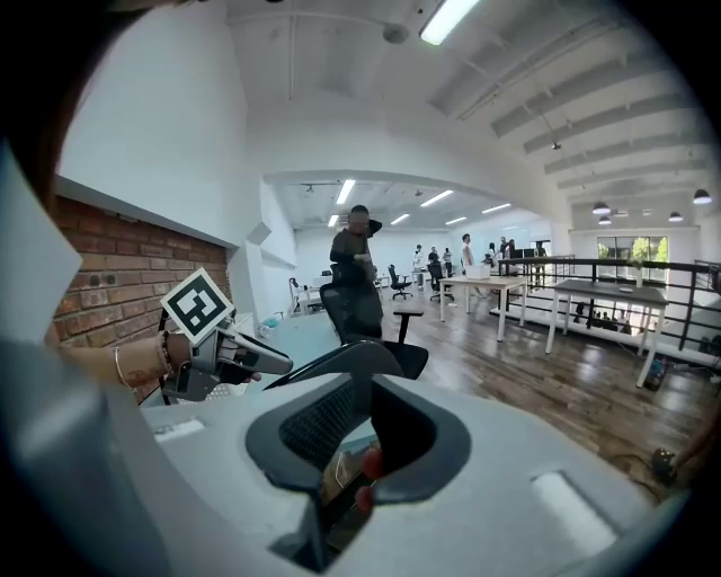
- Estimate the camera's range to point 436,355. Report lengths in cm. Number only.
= 182
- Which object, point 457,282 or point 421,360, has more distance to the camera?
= point 457,282
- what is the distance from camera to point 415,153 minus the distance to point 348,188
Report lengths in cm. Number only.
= -147
